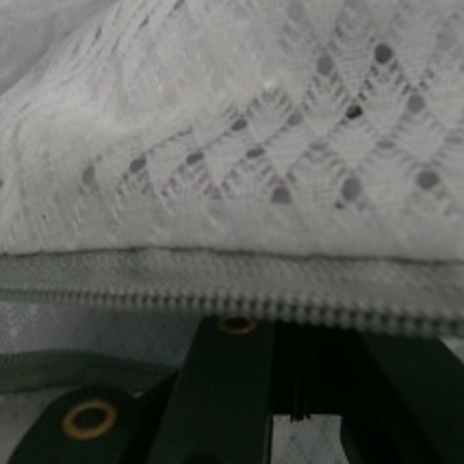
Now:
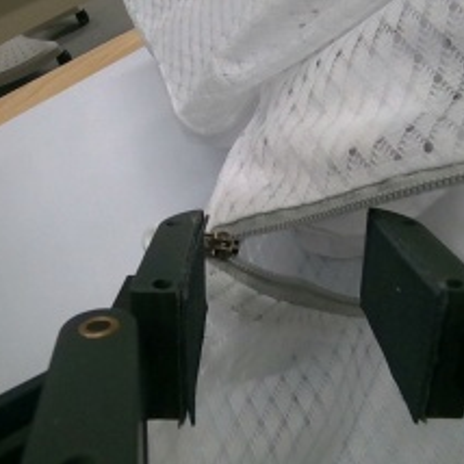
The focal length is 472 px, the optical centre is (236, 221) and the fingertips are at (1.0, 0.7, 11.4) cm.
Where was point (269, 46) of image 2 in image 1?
out of view
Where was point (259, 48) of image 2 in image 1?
out of view
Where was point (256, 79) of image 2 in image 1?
[28, 10]
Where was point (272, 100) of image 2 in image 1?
[55, 56]
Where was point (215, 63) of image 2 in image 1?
out of view
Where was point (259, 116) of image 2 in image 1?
[34, 76]
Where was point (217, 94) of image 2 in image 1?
out of view
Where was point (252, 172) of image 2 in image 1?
out of view
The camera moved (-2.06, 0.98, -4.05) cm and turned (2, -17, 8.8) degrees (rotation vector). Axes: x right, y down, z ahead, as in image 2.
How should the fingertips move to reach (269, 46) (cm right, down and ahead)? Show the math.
In image 1: out of view, so can't triangulate
Depth ≈ 13.1 cm
Right of the camera = (x − centre x) × depth ÷ focal length = (269 − 236) × 13.1 ÷ 472 = 0.9 cm
Down from the camera = (y − centre y) × depth ÷ focal length = (46 − 221) × 13.1 ÷ 472 = -4.9 cm
Offset = (right, down, depth) − fingertips = (0.9, -4.9, 13.1) − (1.0, 0.7, 11.4) = (-0.1, -5.6, 1.7) cm
If I closed now, would that point be between the fingertips? no
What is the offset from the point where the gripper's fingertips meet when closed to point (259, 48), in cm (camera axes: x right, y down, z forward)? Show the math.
In image 1: out of view, so can't triangulate
Depth ≈ 13.4 cm
Right of the camera = (x − centre x) × depth ÷ focal length = (259 − 236) × 13.4 ÷ 472 = 0.7 cm
Down from the camera = (y − centre y) × depth ÷ focal length = (48 − 221) × 13.4 ÷ 472 = -4.9 cm
Offset = (right, down, depth) − fingertips = (0.7, -4.9, 13.4) − (1.0, 0.7, 11.4) = (-0.3, -5.6, 2.0) cm
If I closed now, would that point be between the fingertips? no
